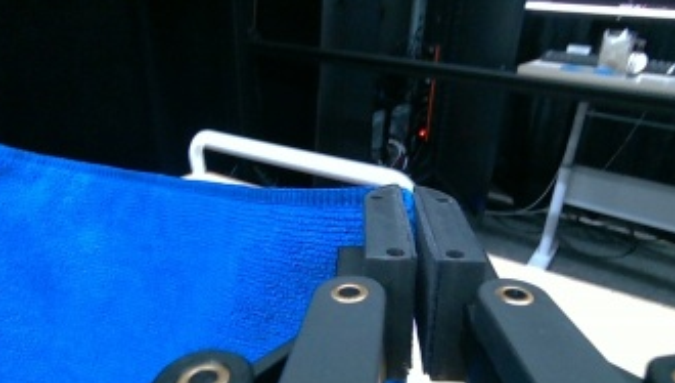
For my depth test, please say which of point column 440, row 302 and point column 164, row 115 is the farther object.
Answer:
point column 164, row 115
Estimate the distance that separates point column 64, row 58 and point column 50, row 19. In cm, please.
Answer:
9
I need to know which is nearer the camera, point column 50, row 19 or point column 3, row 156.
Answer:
point column 3, row 156
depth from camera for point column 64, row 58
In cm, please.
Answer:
123
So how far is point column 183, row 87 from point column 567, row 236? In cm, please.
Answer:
160
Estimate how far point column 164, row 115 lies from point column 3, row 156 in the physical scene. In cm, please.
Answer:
132
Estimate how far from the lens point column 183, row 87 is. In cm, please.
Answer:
150
